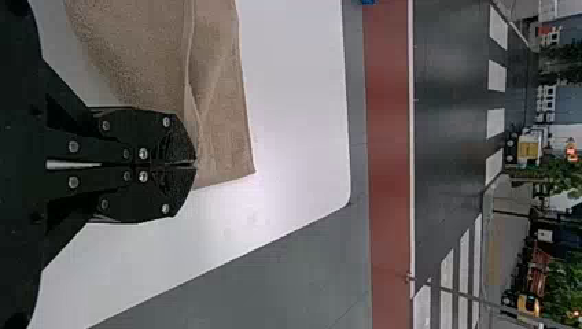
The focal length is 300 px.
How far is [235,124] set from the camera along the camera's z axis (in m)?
0.417

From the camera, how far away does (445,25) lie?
3.547 metres

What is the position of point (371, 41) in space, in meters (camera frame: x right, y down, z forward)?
(0.578, -0.928, 2.264)

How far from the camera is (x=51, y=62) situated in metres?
0.275

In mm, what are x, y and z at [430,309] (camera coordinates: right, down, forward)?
(1682, 1823, 3689)

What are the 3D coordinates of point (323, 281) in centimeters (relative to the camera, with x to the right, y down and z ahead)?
(18.5, 78.9, 197.6)

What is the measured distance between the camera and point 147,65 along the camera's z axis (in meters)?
0.321

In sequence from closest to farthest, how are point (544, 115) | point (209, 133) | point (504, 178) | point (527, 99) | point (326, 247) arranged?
1. point (209, 133)
2. point (326, 247)
3. point (504, 178)
4. point (527, 99)
5. point (544, 115)

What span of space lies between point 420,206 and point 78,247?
3.357 meters

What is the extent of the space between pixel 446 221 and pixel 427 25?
2491mm

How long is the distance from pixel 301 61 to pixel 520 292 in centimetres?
1052.0

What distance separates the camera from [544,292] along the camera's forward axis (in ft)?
28.576

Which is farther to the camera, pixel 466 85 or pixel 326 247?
pixel 466 85

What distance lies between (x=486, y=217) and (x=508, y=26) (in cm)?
450.4

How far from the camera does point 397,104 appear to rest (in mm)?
2669

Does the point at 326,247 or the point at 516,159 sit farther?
the point at 516,159

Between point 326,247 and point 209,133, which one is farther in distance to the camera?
point 326,247

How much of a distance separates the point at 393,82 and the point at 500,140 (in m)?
5.808

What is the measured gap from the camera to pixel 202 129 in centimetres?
38.0

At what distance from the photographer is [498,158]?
6803mm

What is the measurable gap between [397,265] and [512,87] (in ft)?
24.592

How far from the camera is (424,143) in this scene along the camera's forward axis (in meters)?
3.230

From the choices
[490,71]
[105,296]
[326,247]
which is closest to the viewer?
[105,296]
